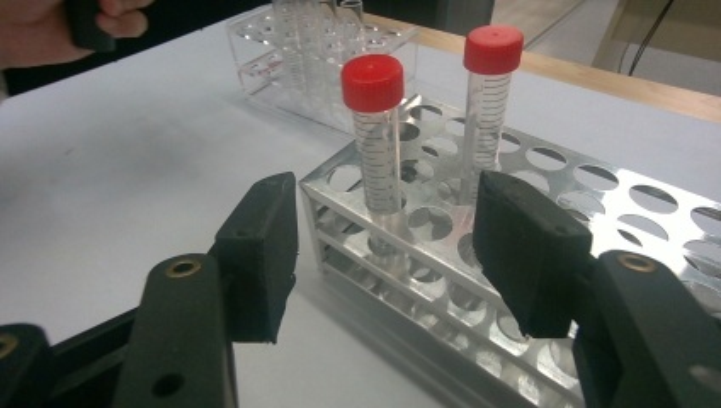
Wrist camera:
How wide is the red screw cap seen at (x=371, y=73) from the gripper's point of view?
0.8 in
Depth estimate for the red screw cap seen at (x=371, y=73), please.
4.7 in
